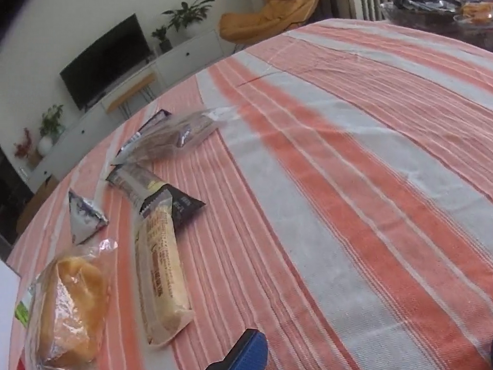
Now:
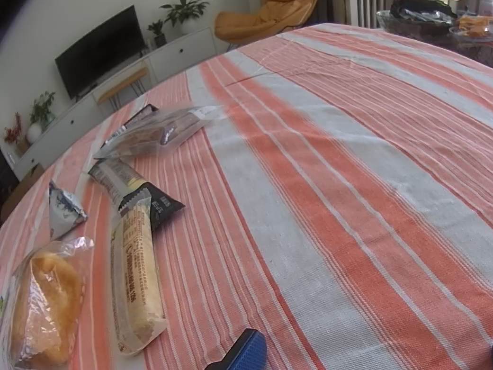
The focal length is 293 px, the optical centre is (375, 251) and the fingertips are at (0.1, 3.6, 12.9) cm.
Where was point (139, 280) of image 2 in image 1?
[165, 275]
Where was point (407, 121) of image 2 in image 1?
[415, 111]
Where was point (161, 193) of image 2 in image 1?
[181, 193]
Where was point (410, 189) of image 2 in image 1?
[421, 177]
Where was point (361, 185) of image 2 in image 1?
[373, 175]
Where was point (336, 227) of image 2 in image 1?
[351, 215]
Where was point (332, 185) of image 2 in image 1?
[346, 176]
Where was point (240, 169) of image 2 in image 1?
[257, 166]
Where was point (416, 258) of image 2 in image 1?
[429, 241]
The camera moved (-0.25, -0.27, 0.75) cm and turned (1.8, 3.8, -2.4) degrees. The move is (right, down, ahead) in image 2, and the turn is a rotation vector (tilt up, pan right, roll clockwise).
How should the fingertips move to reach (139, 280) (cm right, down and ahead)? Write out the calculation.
Same point in image 1: (165, 275)
Lens distortion: too large to triangulate
Depth ≈ 11.0 cm
Right of the camera ≈ -11.7 cm
Down from the camera ≈ 1.5 cm
From the fingertips = (right, down, depth) - fingertips = (-11.7, 1.5, 11.0) - (0.1, 3.6, 12.9) = (-11.8, -2.1, -1.9) cm
Would closing now pinch that exact spot? no
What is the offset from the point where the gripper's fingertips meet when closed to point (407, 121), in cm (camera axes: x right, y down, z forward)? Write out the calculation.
Same point in image 1: (415, 111)
Lens distortion: too large to triangulate
Depth ≈ 20.6 cm
Right of the camera ≈ 2.4 cm
Down from the camera ≈ -9.8 cm
From the fingertips = (right, down, depth) - fingertips = (2.4, -9.8, 20.6) - (0.1, 3.6, 12.9) = (2.3, -13.4, 7.7) cm
Would closing now pinch that exact spot? no
